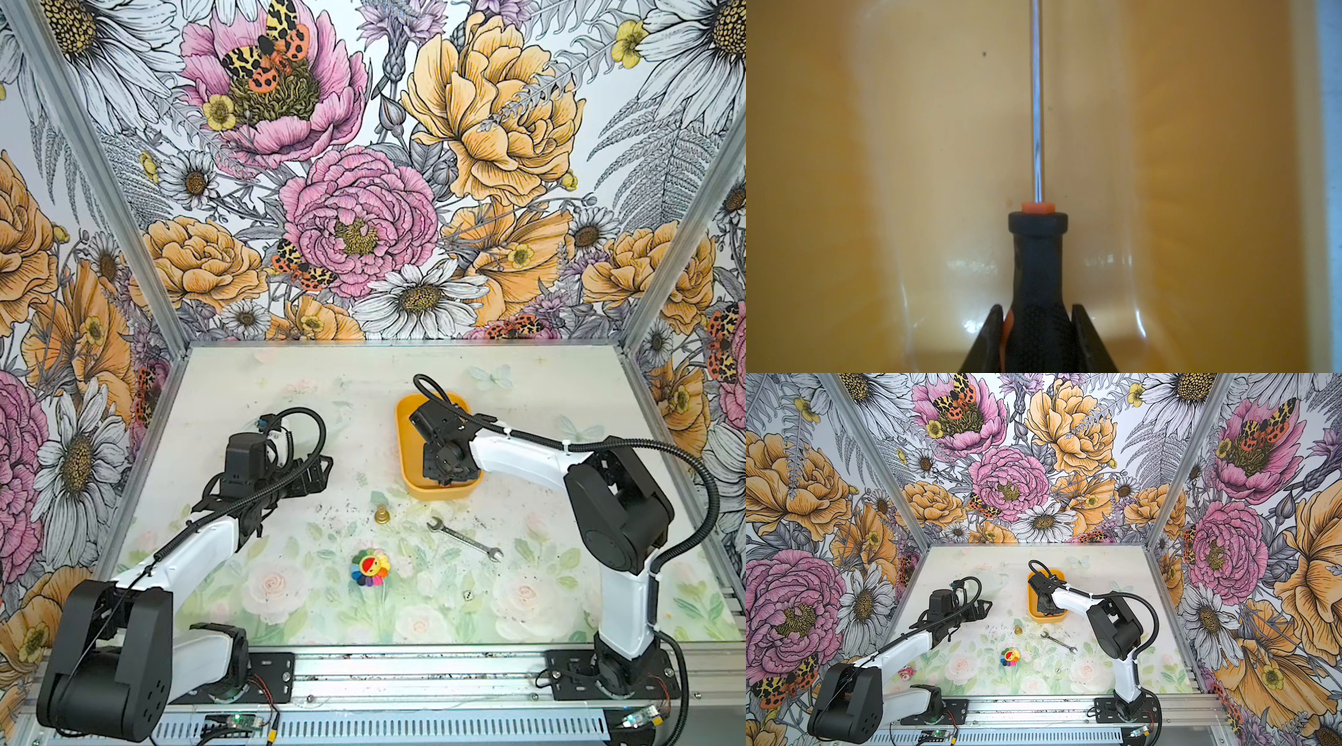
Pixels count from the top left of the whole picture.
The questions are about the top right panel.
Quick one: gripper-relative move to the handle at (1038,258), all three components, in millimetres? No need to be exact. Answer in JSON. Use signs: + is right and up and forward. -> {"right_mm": 0, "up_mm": 28, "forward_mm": 1}
